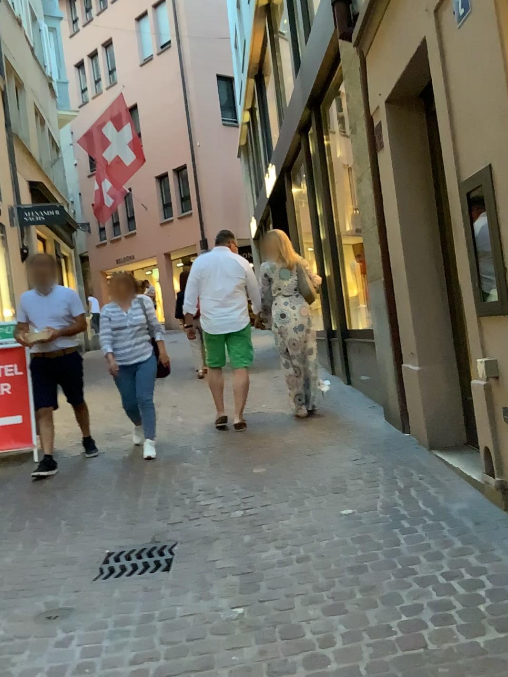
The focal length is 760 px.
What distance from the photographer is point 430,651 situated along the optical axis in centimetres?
247

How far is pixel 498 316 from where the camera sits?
11.3 feet

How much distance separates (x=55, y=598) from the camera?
3.35 meters

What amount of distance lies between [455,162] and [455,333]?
53.3 inches

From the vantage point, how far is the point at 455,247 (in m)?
3.77

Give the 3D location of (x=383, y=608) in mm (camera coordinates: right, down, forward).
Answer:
(476, 989, 2819)

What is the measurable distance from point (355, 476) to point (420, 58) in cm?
243

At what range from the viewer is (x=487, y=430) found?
3734 mm

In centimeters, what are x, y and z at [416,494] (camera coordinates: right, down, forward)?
(86, 83, 408)

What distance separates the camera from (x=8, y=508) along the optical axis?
4903 millimetres

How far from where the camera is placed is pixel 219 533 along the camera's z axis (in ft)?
13.0

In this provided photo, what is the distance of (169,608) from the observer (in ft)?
10.2

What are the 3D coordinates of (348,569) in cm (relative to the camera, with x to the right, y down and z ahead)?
(40, 97, 323)

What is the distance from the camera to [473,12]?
3.15m
